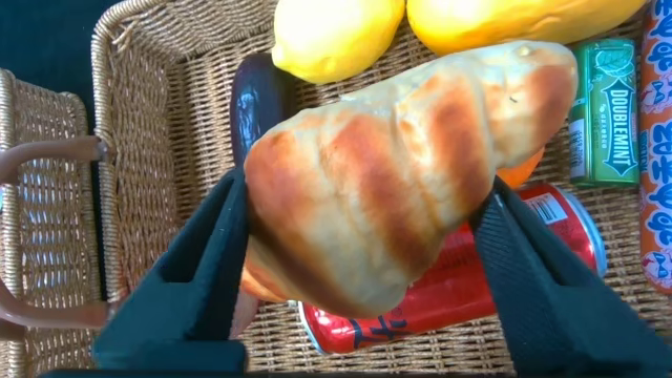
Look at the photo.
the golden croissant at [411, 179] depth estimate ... 3.6 inches
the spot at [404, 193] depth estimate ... 3.7 inches
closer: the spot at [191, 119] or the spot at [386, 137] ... the spot at [386, 137]
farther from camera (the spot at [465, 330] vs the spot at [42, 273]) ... the spot at [42, 273]
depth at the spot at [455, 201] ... 3.8 inches
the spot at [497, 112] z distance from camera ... 3.6 inches
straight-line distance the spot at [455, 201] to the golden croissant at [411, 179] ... 0.6 inches
